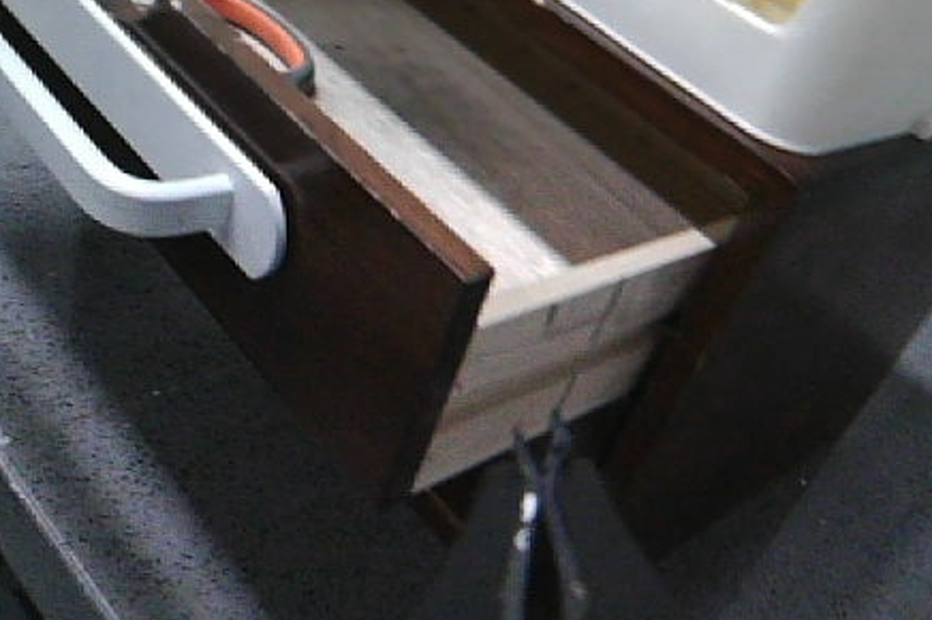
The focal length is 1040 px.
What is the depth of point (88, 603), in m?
0.35
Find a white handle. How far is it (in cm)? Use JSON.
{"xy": [210, 189], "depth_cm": 26.3}
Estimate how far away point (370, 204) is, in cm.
23.7
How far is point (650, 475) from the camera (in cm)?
35.5
